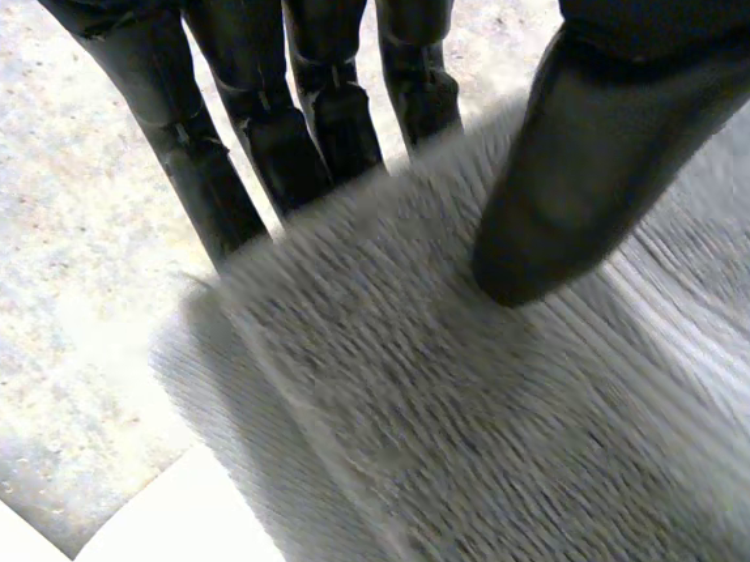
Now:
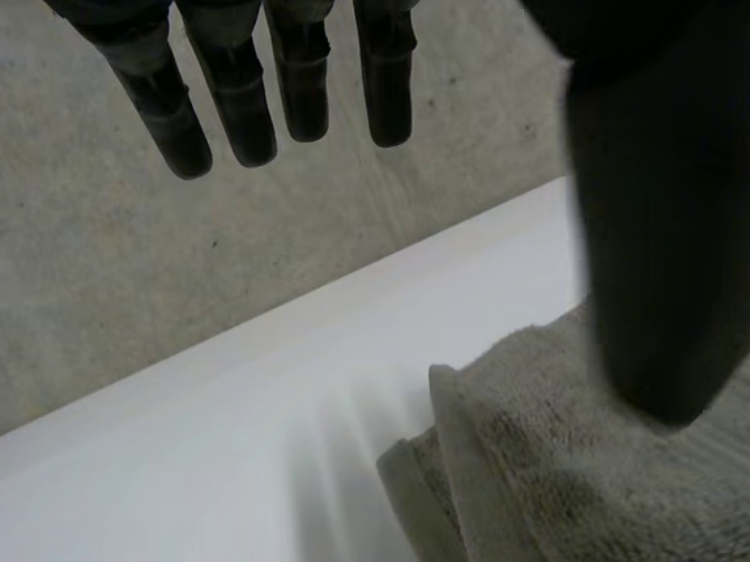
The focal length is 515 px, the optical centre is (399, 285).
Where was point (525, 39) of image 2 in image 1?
out of view
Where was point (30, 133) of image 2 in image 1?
[76, 141]
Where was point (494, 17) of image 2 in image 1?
out of view
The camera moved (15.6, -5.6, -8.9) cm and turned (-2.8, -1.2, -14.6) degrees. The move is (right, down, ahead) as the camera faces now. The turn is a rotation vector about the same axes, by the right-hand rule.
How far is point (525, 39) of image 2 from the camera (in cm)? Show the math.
In image 1: out of view, so can't triangulate
Depth: about 64.9 cm
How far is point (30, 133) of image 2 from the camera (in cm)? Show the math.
In image 1: (76, 141)
Lens distortion: small
Corrected for the turn = (76, 141) rotated by (2.8, 1.2, 14.6) degrees = (135, 39)
Disparity in x = 135 - 30 = 105 px
Pixels from centre = 135 - 399 = -264 px
Depth = (focal length * move right - pixels from centre * move ahead) / disparity = (515 * 15.6 - (-264) * (-8.9)) / 105 = (8034 - 2349.6) / 105 = 5684.4 / 105 = 54.1 cm
